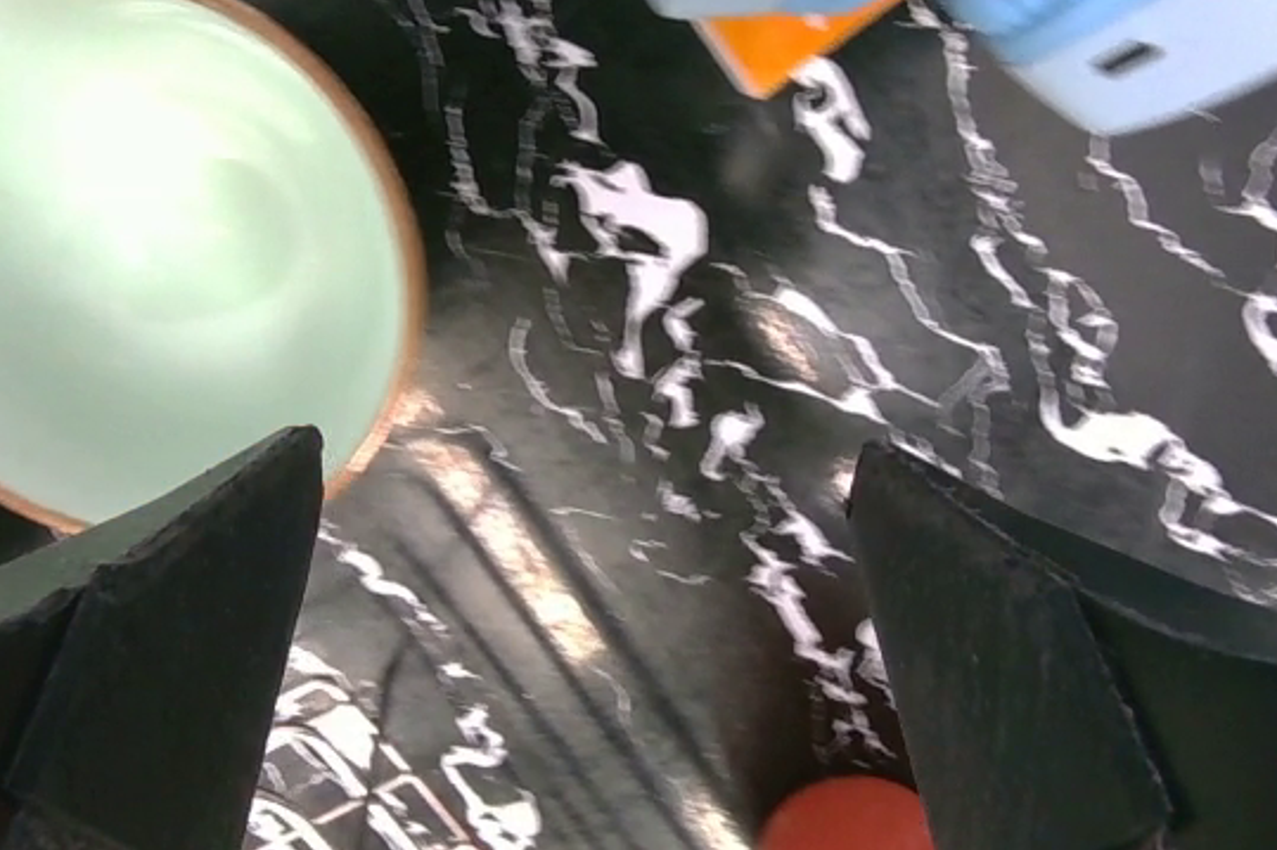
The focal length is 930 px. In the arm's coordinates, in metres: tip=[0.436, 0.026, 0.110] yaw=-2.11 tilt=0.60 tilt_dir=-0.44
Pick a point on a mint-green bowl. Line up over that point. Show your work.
Mint-green bowl: pixel (122, 245)
Spot straight below the gripper: (607, 310)
Error right in the picture ~ -0.112 m
Error up in the picture ~ 0.022 m
Picture right, in the arm's axes = (cos(yaw), sin(yaw)) = (cos(-2.11), sin(-2.11)) = (-0.513, -0.858)
Picture up, in the arm's axes = (-sin(yaw), cos(yaw)) = (0.858, -0.513)
Move = error right * picture right + error up * picture up = -0.112 * (-0.513, -0.858) + 0.022 * (0.858, -0.513) = (0.076, 0.085) m
New position = tip + move = (0.436, 0.026) + (0.076, 0.085) = (0.512, 0.111) m
Distance to move = sqrt(0.076**2 + 0.085**2) = 0.114 m
Lined up already (within 0.02 m)? 0.114 >= 0.02, so no
